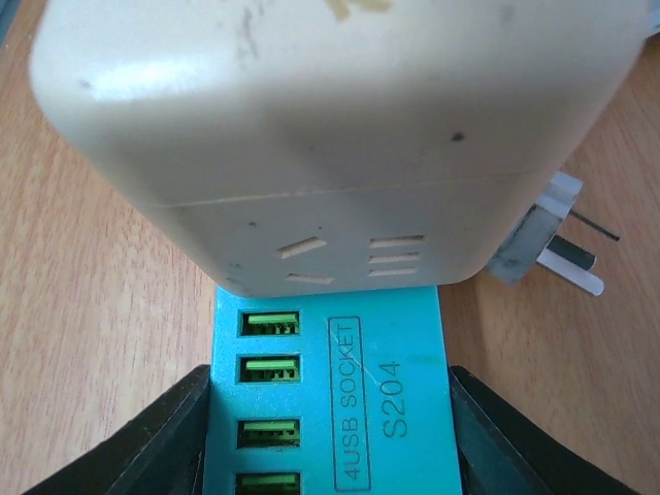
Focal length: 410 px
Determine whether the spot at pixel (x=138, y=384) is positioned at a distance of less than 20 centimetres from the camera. Yes
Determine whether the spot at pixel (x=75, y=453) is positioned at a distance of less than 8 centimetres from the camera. No
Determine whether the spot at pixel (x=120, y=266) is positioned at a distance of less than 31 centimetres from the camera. Yes
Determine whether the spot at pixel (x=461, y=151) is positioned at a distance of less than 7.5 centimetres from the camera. Yes
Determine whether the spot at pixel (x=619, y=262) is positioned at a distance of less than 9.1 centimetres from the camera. No
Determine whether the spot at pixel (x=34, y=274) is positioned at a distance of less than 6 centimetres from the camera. No
